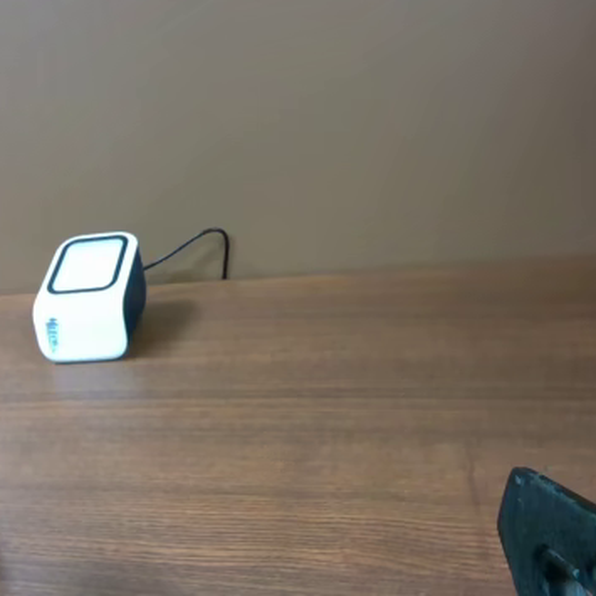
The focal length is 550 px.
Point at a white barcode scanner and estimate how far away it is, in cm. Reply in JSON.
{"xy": [93, 294], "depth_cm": 50.4}
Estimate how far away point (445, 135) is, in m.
0.547
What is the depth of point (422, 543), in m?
0.292
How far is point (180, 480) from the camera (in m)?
0.358
